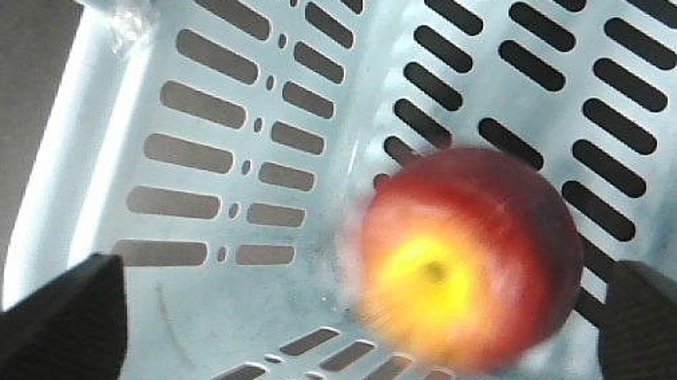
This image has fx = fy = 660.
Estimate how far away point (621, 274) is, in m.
0.116
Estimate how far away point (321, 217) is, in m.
0.301
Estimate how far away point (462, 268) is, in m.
0.218
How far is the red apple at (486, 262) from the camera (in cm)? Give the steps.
True size ≈ 8.1 cm
Endpoints: (358, 231), (578, 284)
Size in the image = sqrt((578 - 358)^2 + (284 - 231)^2) = 226 px
Depth = focal length * true size / size in the image = 660 * 8.1 / 226 = 23.7 cm
